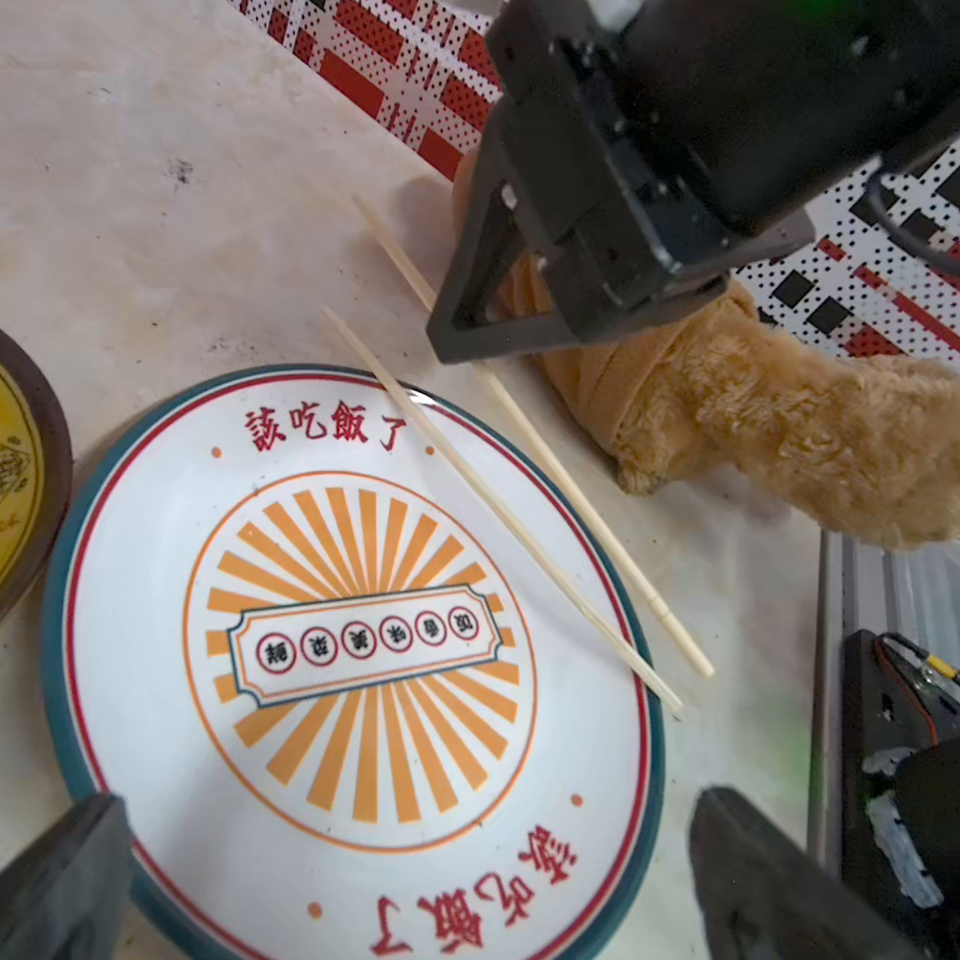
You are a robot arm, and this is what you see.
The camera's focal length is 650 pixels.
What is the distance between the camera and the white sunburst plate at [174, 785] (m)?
0.161 m
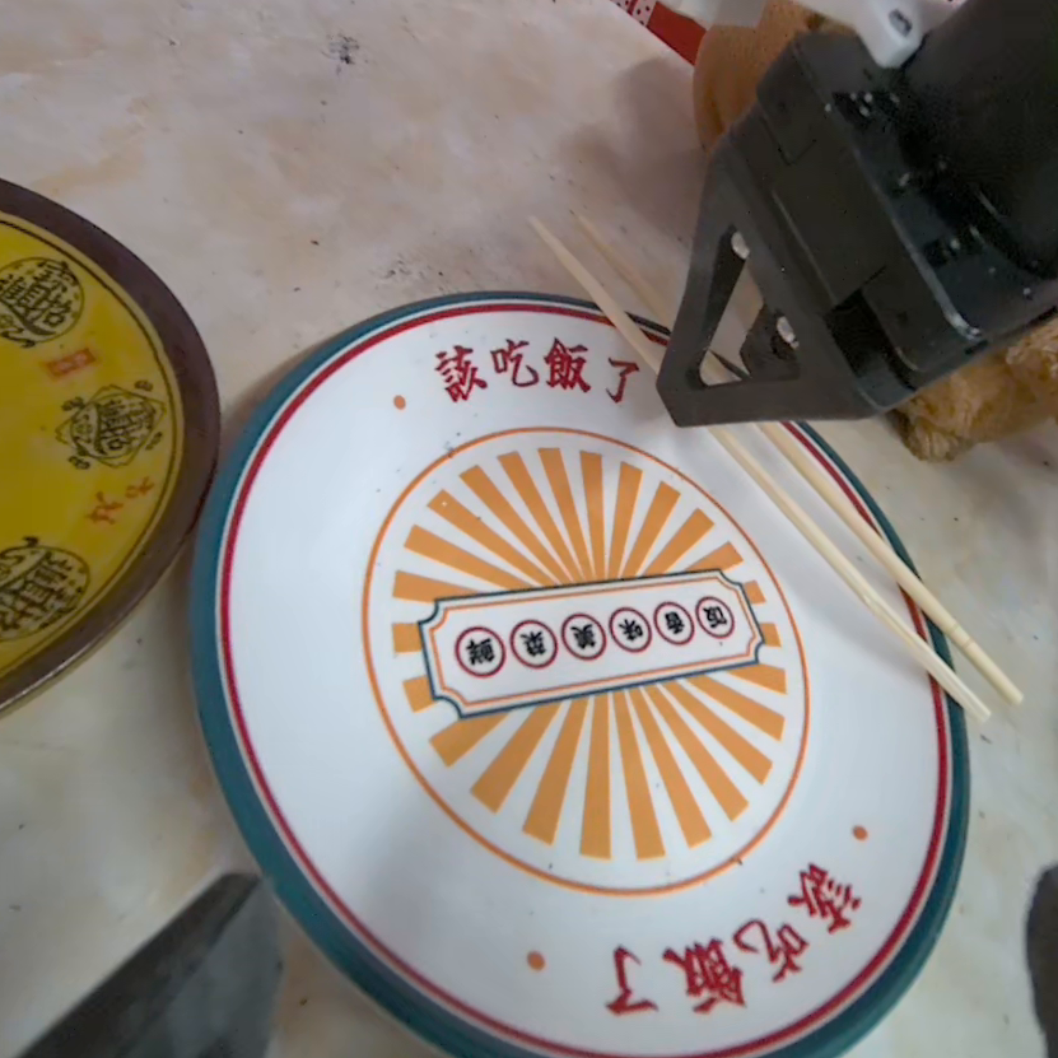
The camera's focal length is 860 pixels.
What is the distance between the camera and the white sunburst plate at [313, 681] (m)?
0.182 m
